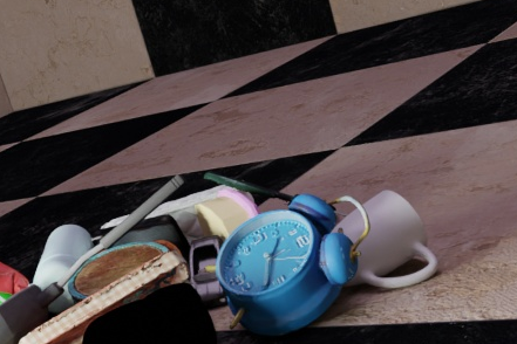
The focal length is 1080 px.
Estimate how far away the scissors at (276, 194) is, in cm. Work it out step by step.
Opposite edges: (204, 176), (330, 207)
True size across the view ≈ 15.3 cm
Size in the image = √((330 − 204)² + (207 − 176)²) = 130 px
Depth = focal length × true size ÷ size in the image = 1080 × 15.3 ÷ 130 = 127.1 cm
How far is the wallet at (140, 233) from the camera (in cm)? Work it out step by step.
Opposite edges: (94, 231), (188, 241)
True size across the view ≈ 10.9 cm
Size in the image = √((188 − 94)² + (241 − 231)²) = 95 px
Depth = focal length × true size ÷ size in the image = 1080 × 10.9 ÷ 95 = 123.9 cm
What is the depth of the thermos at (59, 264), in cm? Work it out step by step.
Opposite edges: (79, 225), (50, 311)
True size across the view ≈ 11.4 cm
Size in the image = √((79 − 50)² + (311 − 225)²) = 91 px
Depth = focal length × true size ÷ size in the image = 1080 × 11.4 ÷ 91 = 135.3 cm
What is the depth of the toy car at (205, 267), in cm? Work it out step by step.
Opposite edges: (209, 236), (210, 307)
True size across the view ≈ 7.7 cm
Size in the image = √((210 − 209)² + (307 − 236)²) = 71 px
Depth = focal length × true size ÷ size in the image = 1080 × 7.7 ÷ 71 = 117.1 cm
